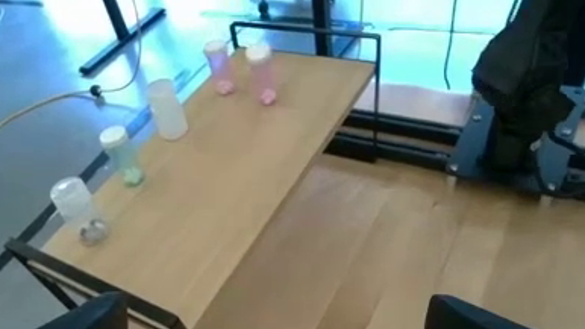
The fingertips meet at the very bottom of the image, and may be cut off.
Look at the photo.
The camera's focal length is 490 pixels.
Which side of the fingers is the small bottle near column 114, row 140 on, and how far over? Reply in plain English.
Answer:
Looks like 5.0 inches to the left.
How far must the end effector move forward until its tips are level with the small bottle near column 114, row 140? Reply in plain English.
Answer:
15.1 inches ahead.
